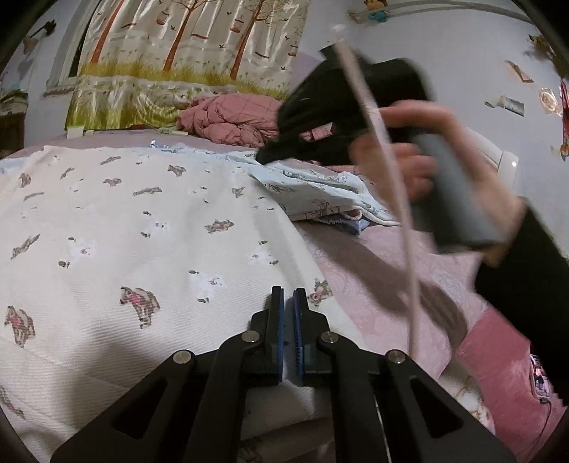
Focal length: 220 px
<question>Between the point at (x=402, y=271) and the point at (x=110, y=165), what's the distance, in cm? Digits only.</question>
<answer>32</answer>
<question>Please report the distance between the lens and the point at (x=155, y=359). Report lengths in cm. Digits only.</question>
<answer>7</answer>
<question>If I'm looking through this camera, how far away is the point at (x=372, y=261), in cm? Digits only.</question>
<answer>21</answer>
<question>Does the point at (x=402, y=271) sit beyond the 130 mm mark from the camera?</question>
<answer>yes</answer>
